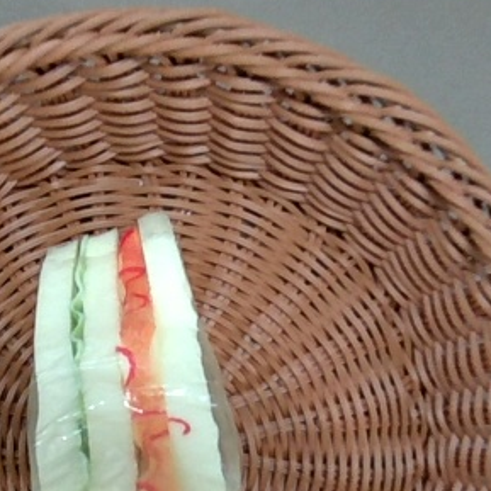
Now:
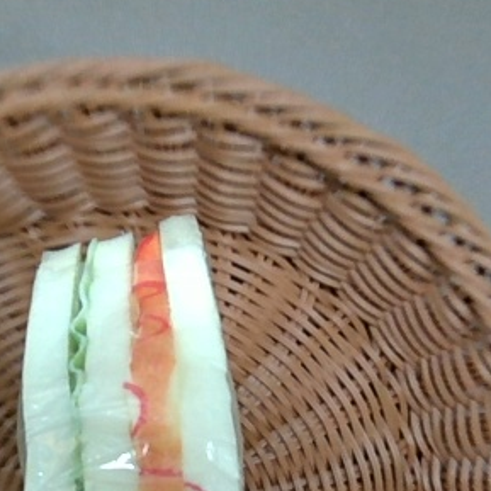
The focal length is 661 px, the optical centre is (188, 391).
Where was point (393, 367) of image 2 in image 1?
[397, 306]
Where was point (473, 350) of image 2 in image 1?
[472, 282]
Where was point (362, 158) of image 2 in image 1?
[365, 98]
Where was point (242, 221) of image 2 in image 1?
[252, 168]
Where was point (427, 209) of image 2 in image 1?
[426, 146]
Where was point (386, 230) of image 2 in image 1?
[389, 168]
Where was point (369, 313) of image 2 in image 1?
[374, 254]
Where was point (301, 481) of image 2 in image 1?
[311, 414]
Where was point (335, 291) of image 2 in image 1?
[341, 234]
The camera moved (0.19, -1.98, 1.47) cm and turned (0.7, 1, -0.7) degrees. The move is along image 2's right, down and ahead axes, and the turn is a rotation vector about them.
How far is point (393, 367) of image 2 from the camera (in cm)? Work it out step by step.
Same point in image 1: (397, 306)
Lens distortion: small
With the camera's turn undone = (397, 306) rotated by (-0.7, -1, 0.7) degrees = (385, 317)
Disparity in y = 317 - 367 = -50 px
Pixels from centre = 317 - 391 = -74 px
Depth = (focal length · move down - pixels from centre · move ahead) / disparity = (661 · (-1.98) - (-74) · 1.47) / (-50) = (-1308.78 - (-108.78)) / (-50) = -1200 / (-50) = 24.0 cm
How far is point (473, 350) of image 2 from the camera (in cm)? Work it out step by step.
Same point in image 1: (472, 282)
Lens distortion: small
With the camera's turn undone = (472, 282) rotated by (-0.7, -1, 0.7) degrees = (459, 294)
Disparity in y = 294 - 350 = -56 px
Pixels from centre = 294 - 391 = -97 px
Depth = (focal length · move down - pixels from centre · move ahead) / disparity = (661 · (-1.98) - (-97) · 1.47) / (-56) = (-1308.78 - (-142.59)) / (-56) = -1166.19 / (-56) = 20.8 cm
